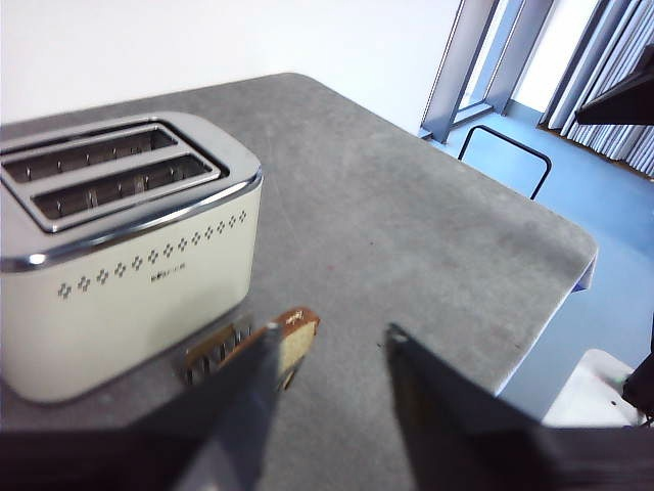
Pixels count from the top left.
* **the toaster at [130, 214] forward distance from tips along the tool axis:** 22.0 centimeters
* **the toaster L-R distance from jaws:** 15.3 centimeters left
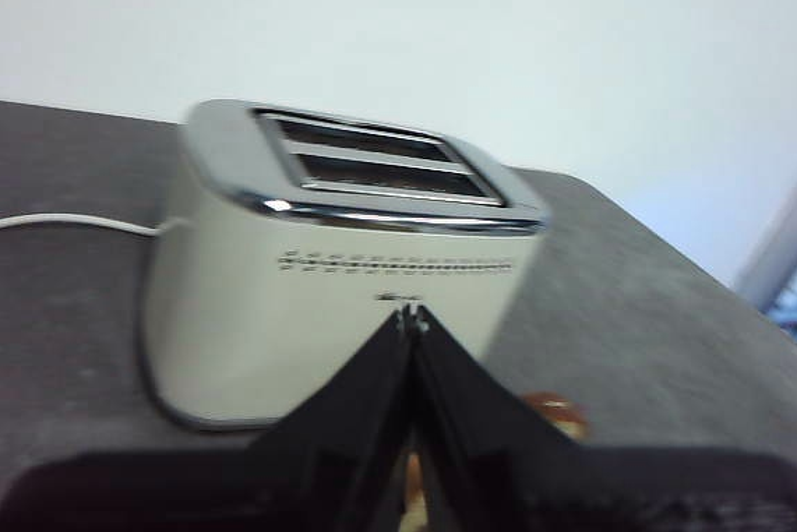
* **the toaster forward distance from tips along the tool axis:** 20.3 centimeters
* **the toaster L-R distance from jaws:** 5.4 centimeters left
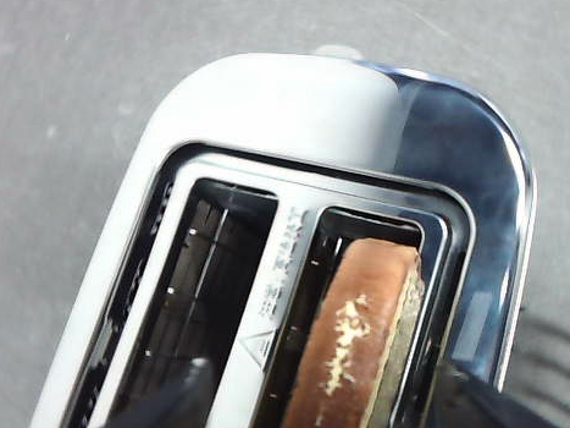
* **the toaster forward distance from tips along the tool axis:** 9.6 centimeters
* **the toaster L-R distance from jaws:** 1.9 centimeters left
